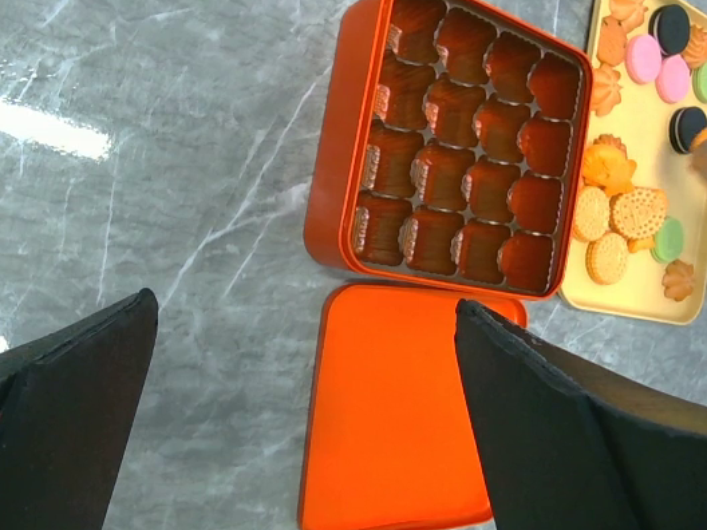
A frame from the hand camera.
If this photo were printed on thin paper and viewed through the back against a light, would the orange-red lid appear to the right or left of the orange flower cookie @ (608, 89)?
right
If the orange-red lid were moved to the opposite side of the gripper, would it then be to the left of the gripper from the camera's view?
yes
